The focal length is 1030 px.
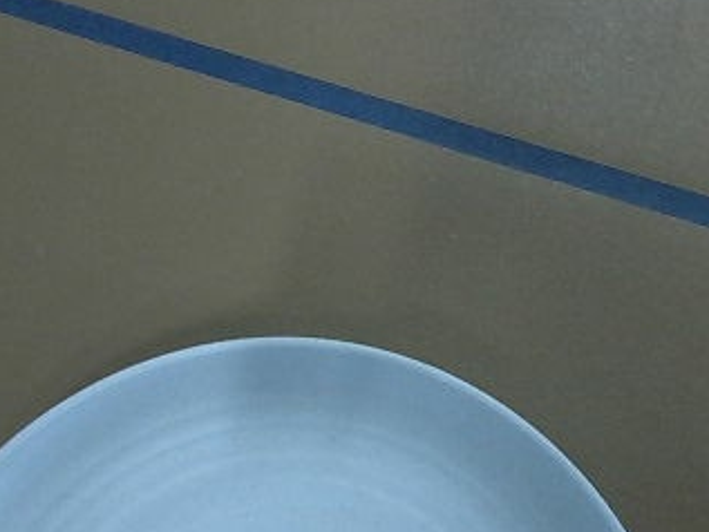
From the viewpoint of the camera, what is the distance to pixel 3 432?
1.097 feet

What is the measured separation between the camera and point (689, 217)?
33.4cm

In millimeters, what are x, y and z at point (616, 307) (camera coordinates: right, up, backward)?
(84, -13, -329)

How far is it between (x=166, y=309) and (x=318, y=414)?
64mm

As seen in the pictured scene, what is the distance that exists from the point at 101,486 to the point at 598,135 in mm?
193

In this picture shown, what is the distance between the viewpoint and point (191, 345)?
0.336 metres

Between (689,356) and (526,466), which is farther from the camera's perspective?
(689,356)

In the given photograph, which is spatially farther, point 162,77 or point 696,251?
point 162,77

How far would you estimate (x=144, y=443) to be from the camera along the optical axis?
315mm

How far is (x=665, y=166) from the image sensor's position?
33.8cm

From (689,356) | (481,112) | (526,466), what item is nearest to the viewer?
(526,466)

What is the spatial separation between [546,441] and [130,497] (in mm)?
125

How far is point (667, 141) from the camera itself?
0.339m

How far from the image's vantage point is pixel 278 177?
347mm

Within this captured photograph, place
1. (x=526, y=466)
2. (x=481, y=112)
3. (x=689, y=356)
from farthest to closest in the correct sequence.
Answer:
(x=481, y=112)
(x=689, y=356)
(x=526, y=466)

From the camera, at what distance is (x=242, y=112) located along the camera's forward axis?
353 mm

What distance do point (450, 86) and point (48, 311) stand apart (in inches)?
5.98

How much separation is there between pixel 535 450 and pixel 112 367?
0.448ft

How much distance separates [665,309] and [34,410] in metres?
0.203

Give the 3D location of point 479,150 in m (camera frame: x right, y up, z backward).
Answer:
(0.042, 0.039, -0.344)

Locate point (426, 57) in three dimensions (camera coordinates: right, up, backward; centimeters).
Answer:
(2.5, 7.2, -35.3)

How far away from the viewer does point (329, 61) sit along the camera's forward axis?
355mm

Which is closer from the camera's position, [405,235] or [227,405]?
[227,405]
